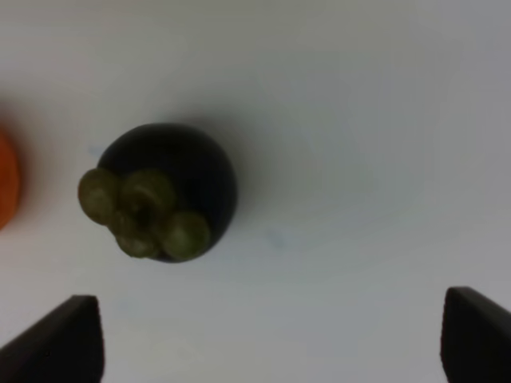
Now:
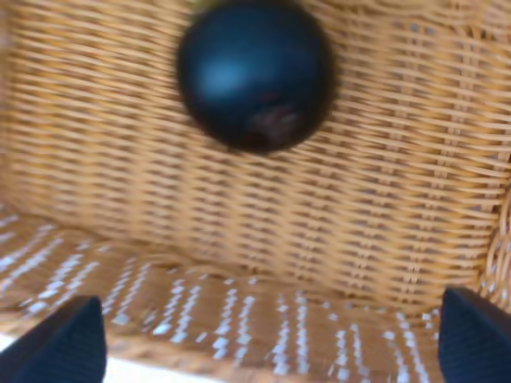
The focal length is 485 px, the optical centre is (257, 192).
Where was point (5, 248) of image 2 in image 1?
out of view
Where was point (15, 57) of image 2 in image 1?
out of view
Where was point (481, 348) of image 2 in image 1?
on the gripper
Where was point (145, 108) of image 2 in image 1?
out of view
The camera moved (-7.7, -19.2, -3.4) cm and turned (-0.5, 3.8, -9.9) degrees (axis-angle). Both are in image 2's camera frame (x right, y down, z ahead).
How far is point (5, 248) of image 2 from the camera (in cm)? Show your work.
In image 1: out of view, so can't triangulate
Depth by eye ~ 22.9 cm
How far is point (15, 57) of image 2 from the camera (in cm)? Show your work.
In image 1: out of view, so can't triangulate
Depth by eye ~ 23.1 cm
